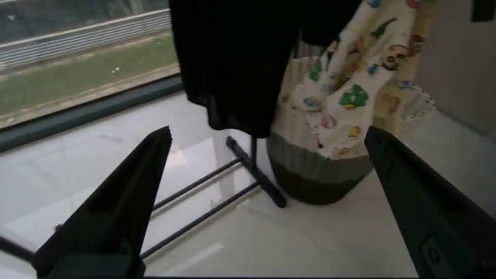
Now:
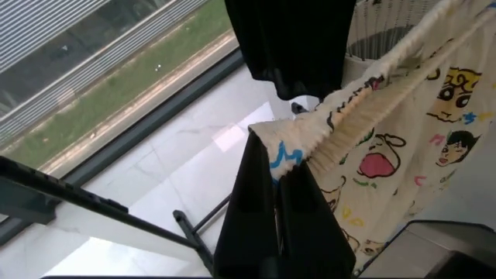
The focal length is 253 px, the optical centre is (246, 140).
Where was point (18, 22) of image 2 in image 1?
out of view
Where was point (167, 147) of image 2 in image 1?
[81, 152]
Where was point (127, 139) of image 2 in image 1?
[35, 131]
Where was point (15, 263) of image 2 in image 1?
out of view
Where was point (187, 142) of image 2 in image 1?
[107, 152]
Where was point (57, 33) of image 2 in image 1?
out of view
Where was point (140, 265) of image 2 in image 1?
out of view
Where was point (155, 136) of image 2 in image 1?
[72, 136]
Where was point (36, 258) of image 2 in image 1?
out of view
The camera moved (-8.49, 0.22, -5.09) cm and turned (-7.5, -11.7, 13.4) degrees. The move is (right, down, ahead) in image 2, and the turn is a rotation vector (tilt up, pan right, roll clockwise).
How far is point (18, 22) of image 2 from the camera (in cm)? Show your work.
Same point in image 1: out of view, so can't triangulate
Depth ≈ 101.7 cm
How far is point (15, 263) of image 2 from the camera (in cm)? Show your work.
Same point in image 1: out of view, so can't triangulate
Depth ≈ 132.4 cm
